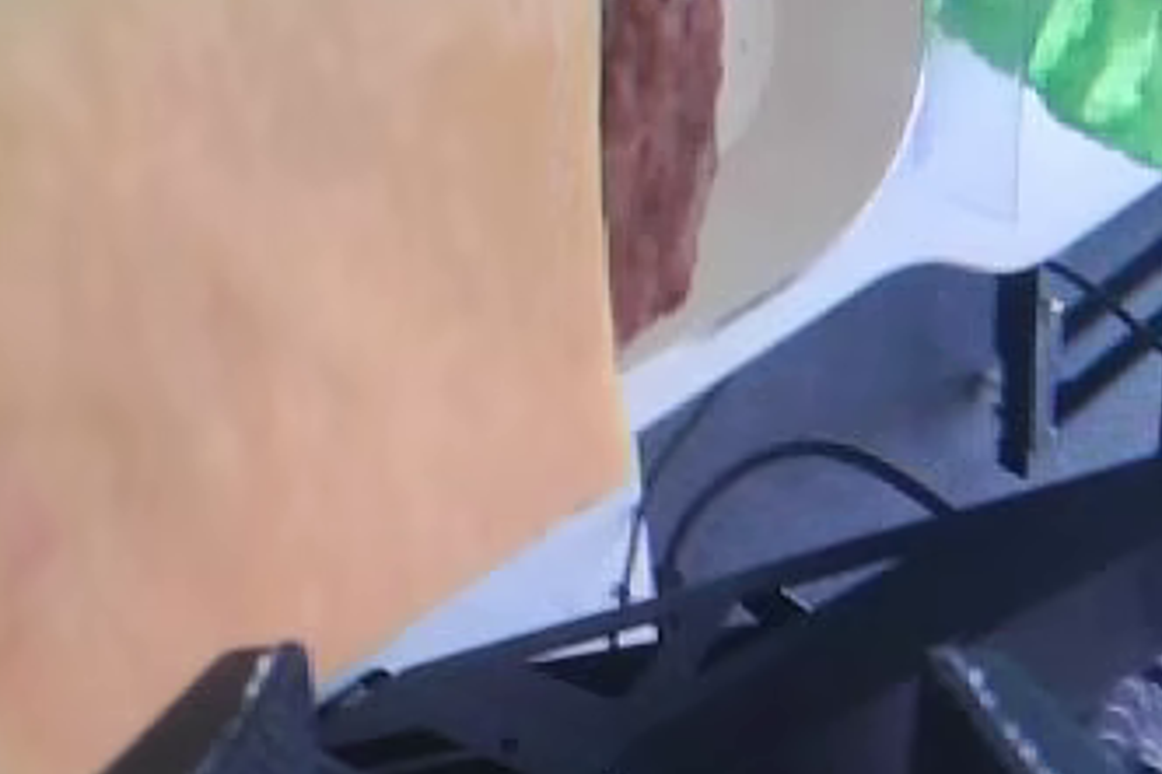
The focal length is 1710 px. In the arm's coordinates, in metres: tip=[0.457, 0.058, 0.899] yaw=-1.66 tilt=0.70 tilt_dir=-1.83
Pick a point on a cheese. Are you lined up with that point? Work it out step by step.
Cheese: pixel (201, 225)
Going straight down, the gripper lands at: (182, 383)
Gap right in the picture ≈ 0.004 m
Gap up in the picture ≈ 0.014 m
Picture right, in the arm's axes = (cos(yaw), sin(yaw)) = (cos(-1.66), sin(-1.66)) = (-0.089, -0.996)
Picture up, in the arm's axes = (-sin(yaw), cos(yaw)) = (0.996, -0.089)
Move = gap right * picture right + gap up * picture up = 0.004 * (-0.089, -0.996) + 0.014 * (0.996, -0.089) = (0.014, -0.005) m
Target = tip + move = (0.457, 0.058) + (0.014, -0.005) = (0.471, 0.053) m
Distance to move = sqrt(0.014^2 + (-0.005)^2) = 0.015 m
Lined up (within 0.02 m)? 0.015 < 0.02, so yes
